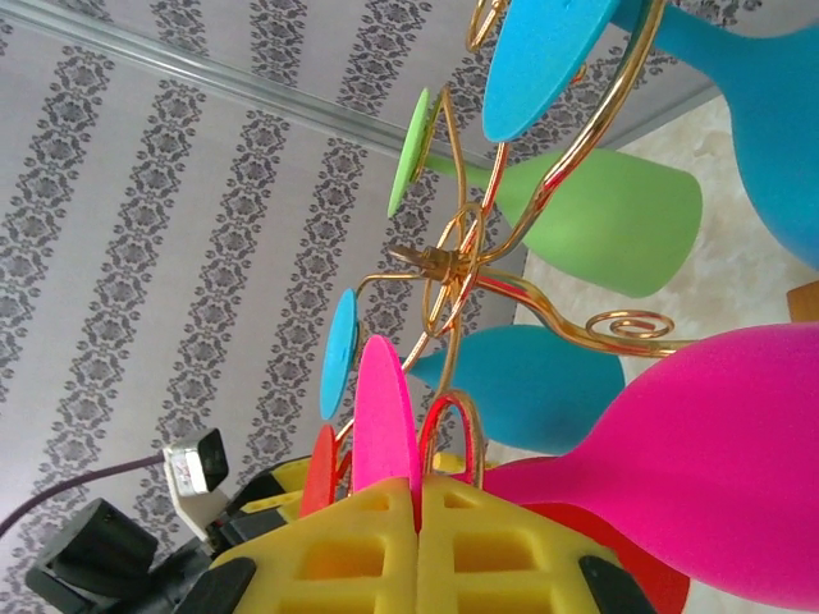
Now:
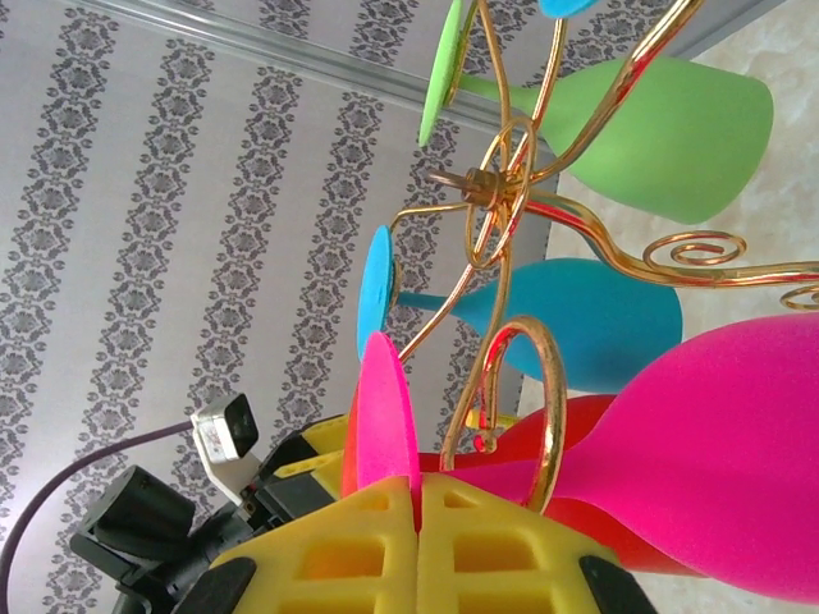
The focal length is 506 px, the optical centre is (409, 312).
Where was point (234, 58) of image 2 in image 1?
[225, 101]
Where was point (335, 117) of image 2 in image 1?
[320, 161]
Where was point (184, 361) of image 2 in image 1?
[155, 393]
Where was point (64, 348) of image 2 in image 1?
[33, 376]
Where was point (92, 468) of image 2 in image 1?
[51, 501]
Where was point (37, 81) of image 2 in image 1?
[29, 112]
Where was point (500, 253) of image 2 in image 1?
[450, 325]
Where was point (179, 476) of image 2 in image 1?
[141, 511]
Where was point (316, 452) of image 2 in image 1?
[284, 489]
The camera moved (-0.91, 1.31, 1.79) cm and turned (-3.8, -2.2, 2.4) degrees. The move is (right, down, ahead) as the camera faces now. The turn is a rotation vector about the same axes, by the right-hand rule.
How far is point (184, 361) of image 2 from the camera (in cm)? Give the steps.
Same point in image 1: (155, 393)
Lens distortion: small
Corrected for the turn = (155, 393) rotated by (3.8, 2.2, -2.4) degrees = (184, 368)
Shift in y = 368 − 361 = 7 px, too small to triangulate
Estimated depth ≈ 76.2 cm
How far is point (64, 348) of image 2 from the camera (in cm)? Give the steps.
Same point in image 1: (33, 376)
Lens distortion: small
Corrected for the turn = (33, 376) rotated by (3.8, 2.2, -2.4) degrees = (67, 356)
Shift in y = 356 − 348 = 8 px, too small to triangulate
Estimated depth ≈ 72.2 cm
